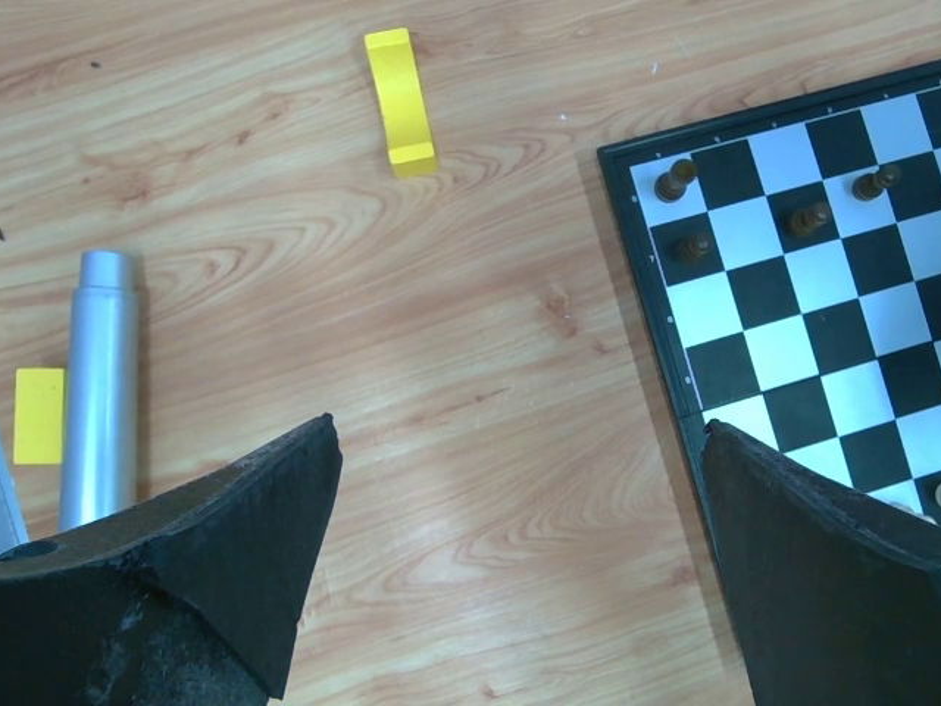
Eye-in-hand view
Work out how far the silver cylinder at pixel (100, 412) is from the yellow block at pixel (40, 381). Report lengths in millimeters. 39 mm.
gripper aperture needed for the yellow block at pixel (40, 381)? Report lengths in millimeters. 25 mm.
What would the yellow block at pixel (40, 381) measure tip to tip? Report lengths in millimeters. 50 mm.
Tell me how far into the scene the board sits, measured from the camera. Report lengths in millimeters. 363 mm.
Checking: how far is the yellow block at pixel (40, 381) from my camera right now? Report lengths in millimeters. 330 mm.
